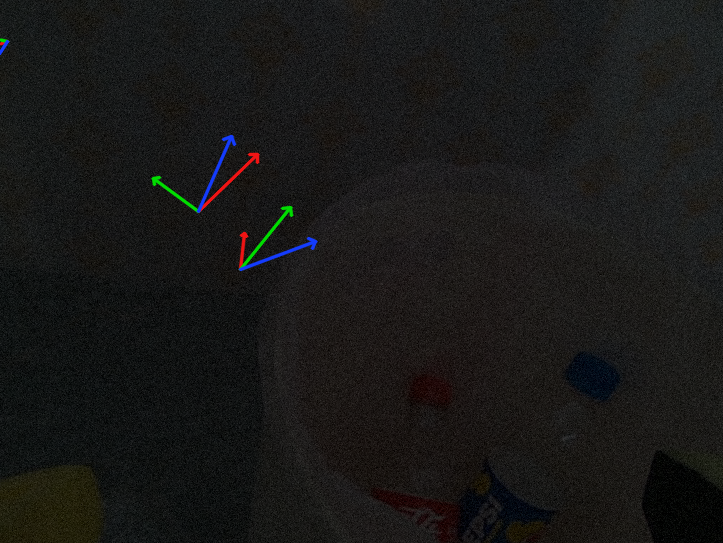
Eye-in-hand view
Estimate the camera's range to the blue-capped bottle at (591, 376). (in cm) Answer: 34.3 centimeters
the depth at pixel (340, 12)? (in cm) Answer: 44.9 centimeters
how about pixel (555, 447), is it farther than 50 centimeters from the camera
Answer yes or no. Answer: no
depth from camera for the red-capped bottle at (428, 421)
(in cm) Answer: 39.4 centimeters
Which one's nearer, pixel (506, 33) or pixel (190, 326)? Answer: pixel (506, 33)
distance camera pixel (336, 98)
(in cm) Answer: 49.8 centimeters
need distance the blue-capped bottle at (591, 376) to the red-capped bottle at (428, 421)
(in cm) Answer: 11.5 centimeters
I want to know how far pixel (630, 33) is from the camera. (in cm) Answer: 48.5 centimeters
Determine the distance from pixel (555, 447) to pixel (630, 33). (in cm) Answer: 36.2 centimeters
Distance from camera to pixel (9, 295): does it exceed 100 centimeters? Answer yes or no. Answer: no
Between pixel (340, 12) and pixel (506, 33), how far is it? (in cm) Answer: 14.3 centimeters
